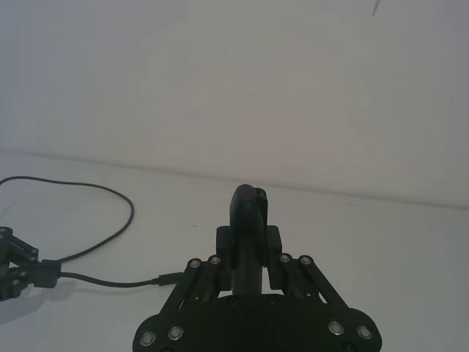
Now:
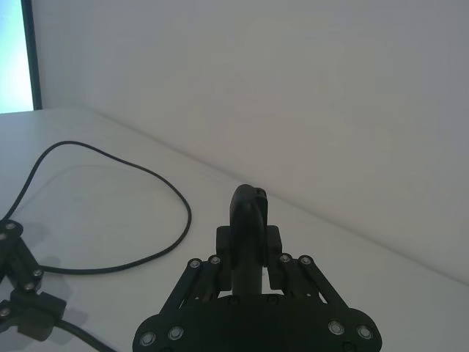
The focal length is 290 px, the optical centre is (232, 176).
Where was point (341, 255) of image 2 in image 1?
hidden
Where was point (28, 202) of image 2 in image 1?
out of view
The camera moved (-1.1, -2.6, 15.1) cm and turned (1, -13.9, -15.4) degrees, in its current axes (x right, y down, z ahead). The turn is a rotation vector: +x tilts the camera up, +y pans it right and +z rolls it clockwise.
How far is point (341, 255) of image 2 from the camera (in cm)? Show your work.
Match in image 1: hidden, so can't triangulate
Depth ≈ 41.5 cm
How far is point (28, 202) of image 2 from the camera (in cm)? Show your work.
Match in image 1: out of view, so can't triangulate
Depth ≈ 37.9 cm
